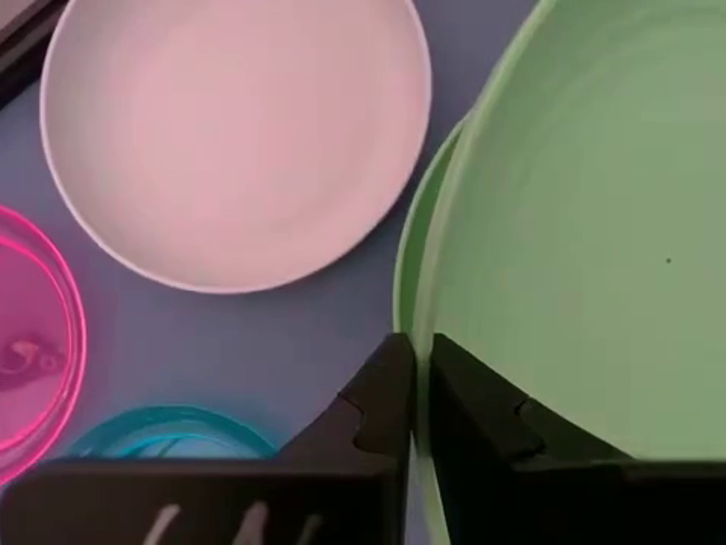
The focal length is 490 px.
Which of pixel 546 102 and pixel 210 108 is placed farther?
pixel 210 108

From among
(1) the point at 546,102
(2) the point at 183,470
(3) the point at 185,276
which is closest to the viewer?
(2) the point at 183,470

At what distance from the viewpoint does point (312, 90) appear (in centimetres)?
26.3

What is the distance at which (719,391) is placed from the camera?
0.138 metres

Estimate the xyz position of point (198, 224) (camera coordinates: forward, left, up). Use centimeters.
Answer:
(26.3, 8.8, 2.5)

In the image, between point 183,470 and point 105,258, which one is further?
point 105,258

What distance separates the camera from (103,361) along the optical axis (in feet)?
0.859

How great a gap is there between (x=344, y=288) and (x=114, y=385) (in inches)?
5.26

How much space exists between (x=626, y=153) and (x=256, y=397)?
20.2 cm

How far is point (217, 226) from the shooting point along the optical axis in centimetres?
26.2

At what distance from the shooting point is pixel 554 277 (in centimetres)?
12.4

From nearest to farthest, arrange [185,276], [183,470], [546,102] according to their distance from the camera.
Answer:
[183,470], [546,102], [185,276]

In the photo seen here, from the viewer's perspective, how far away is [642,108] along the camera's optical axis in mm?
123

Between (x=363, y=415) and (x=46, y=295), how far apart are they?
26.2 cm

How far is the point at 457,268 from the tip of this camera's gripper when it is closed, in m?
0.024

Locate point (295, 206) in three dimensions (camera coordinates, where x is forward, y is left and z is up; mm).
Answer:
(259, 35, 35)

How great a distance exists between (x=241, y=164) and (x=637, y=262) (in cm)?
20.0

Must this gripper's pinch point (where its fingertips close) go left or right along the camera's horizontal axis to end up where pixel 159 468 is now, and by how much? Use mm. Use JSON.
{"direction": "left", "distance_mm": 26}

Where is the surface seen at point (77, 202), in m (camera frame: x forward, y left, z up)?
(0.245, 0.142, 0.035)

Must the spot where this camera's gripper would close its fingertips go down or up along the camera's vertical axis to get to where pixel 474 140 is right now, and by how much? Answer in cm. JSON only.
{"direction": "up", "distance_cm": 5.0}

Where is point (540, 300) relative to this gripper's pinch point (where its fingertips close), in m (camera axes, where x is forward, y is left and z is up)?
(0.015, -0.034, 0.013)

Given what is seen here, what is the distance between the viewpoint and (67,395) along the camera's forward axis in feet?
0.856

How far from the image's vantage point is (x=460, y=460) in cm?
7.5

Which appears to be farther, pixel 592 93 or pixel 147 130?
pixel 147 130

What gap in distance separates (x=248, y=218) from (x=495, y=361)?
17.5 centimetres

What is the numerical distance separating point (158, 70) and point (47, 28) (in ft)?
0.200

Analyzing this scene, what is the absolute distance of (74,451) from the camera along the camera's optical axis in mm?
258
